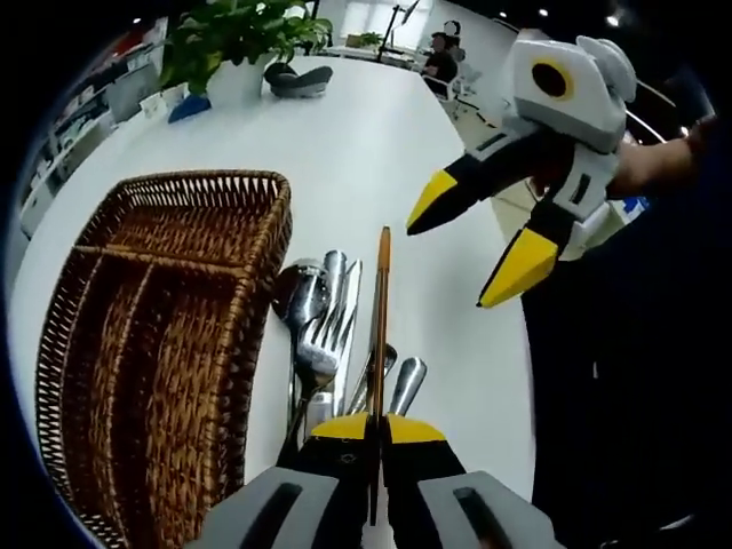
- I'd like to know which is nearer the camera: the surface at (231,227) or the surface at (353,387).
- the surface at (353,387)
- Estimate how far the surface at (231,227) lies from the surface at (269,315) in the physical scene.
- 10.1 centimetres
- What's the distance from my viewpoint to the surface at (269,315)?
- 16.6 centimetres
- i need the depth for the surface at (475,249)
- 25.5 centimetres
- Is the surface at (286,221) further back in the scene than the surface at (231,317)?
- yes
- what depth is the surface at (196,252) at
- 17.0 centimetres
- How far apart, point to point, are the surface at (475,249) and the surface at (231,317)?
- 24.4 centimetres
